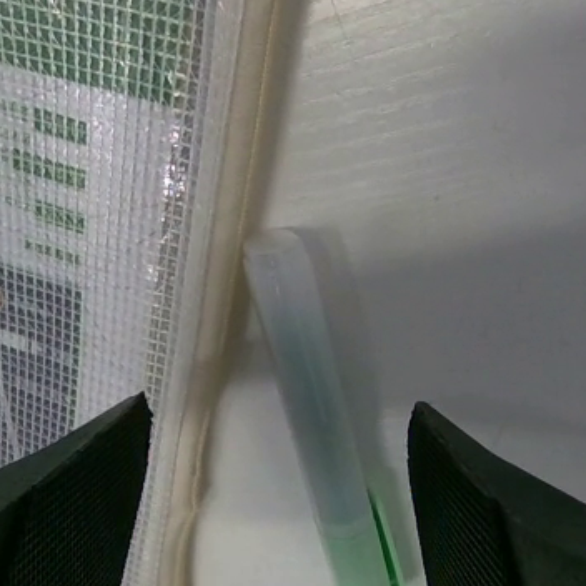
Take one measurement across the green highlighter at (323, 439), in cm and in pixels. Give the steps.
True size ≈ 1.4 cm
Edges: (297, 447), (352, 431)
Size in the image = sqrt((352 - 297)^2 + (447 - 431)^2) = 57 px
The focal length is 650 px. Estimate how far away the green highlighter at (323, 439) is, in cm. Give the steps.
Depth = focal length * true size / size in the image = 650 * 1.4 / 57 = 16.0 cm
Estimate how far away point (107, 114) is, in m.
0.143
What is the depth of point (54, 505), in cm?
9.4
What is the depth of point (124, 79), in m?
0.139
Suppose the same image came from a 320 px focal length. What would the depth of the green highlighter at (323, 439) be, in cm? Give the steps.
Depth = focal length * true size / size in the image = 320 * 1.4 / 57 = 7.9 cm
